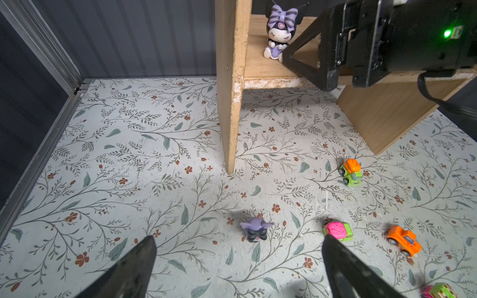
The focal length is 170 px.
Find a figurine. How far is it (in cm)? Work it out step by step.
Location: (256, 227)
Opposite edges: (245, 235), (272, 222)
Size in pixels = √((272 − 245)² + (235 − 222)²) = 30 px
True size ≈ 4.5 cm
Depth = focal length × true size ÷ size in pixels = 170 × 4.5 ÷ 30 = 25.5 cm
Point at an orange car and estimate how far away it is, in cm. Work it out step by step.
Location: (401, 237)
Opposite edges: (399, 246), (411, 231)
Size in pixels = √((411 − 399)² + (246 − 231)²) = 19 px
True size ≈ 3.3 cm
Depth = focal length × true size ÷ size in pixels = 170 × 3.3 ÷ 19 = 29.5 cm
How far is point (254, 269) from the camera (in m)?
0.273
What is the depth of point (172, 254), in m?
0.275
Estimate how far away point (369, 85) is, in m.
0.155
